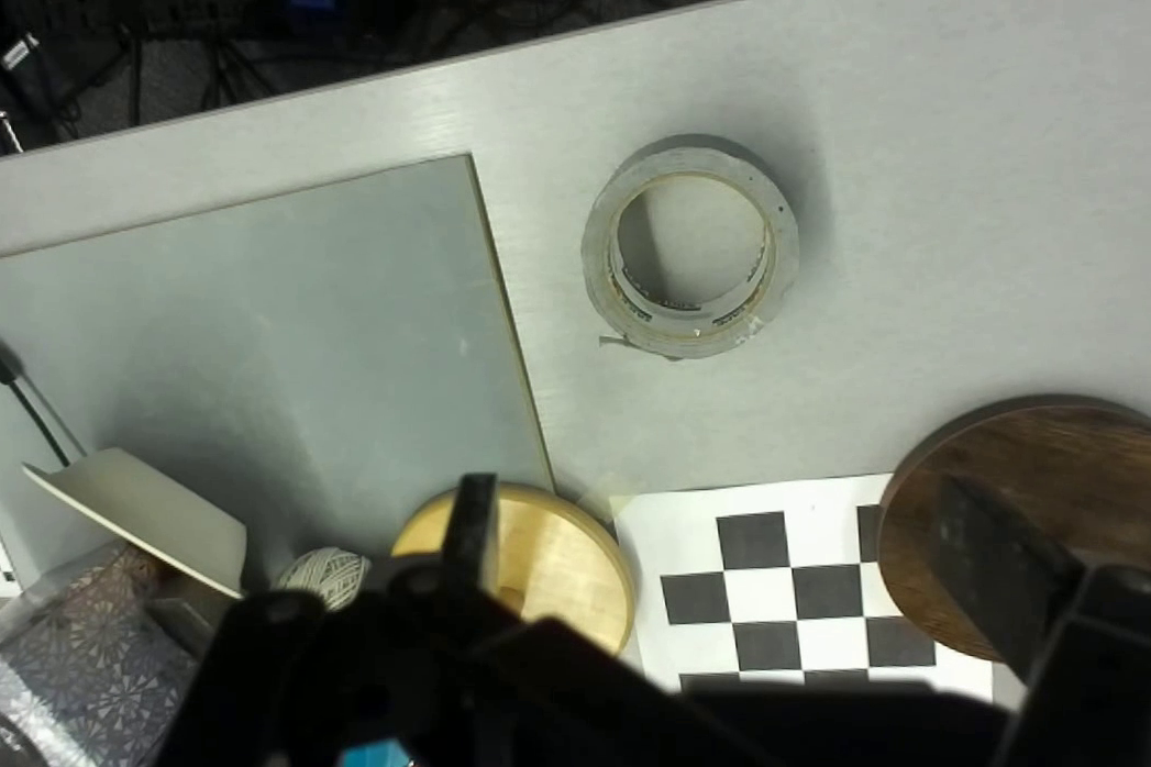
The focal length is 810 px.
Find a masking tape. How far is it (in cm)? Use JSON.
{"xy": [672, 328], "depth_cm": 39.6}
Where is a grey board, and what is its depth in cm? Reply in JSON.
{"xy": [262, 342], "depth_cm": 48.9}
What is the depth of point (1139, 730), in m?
0.081
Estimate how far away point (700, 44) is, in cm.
38.1
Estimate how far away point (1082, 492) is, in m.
0.424
